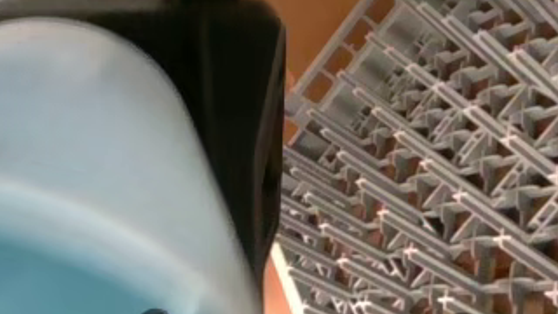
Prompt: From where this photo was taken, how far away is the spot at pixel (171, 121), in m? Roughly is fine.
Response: 0.11 meters.

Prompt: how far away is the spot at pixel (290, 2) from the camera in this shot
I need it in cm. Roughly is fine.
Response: 85 centimeters.

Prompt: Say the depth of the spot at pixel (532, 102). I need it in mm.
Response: 486 millimeters.

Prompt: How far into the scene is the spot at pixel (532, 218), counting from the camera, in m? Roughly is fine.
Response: 0.44 meters.

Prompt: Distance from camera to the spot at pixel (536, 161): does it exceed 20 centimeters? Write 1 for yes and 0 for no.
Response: 1

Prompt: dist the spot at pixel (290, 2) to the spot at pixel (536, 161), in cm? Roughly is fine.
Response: 51 centimeters.

